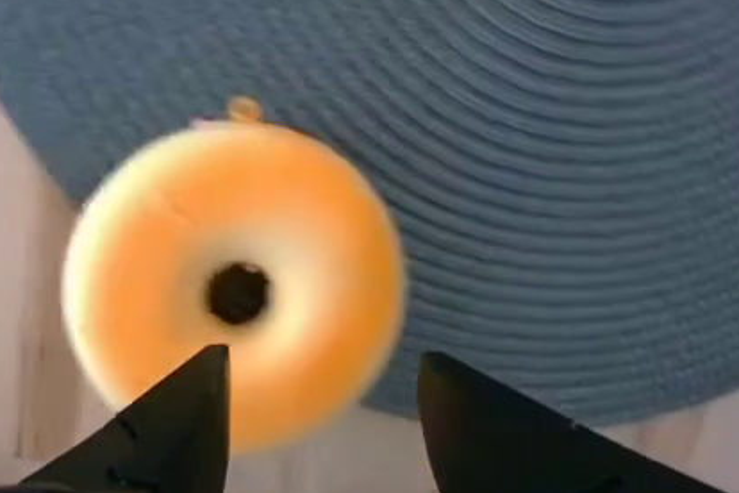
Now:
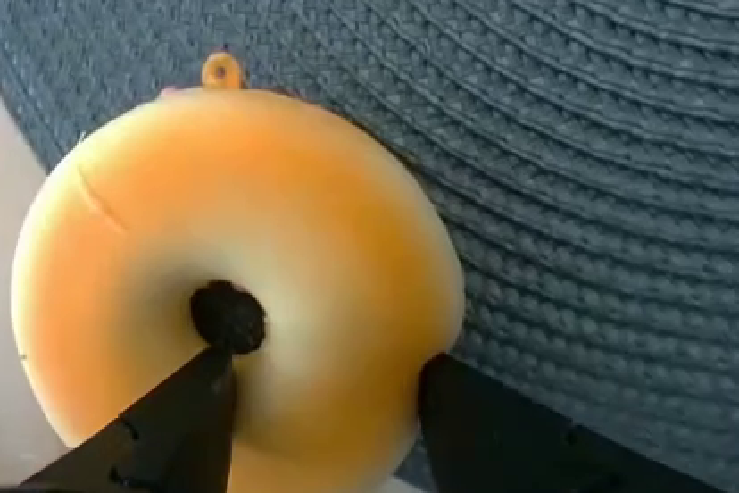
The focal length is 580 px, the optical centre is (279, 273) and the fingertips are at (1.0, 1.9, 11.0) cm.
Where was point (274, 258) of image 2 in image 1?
[301, 249]
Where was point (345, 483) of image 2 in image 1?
[325, 416]
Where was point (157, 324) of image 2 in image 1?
[196, 296]
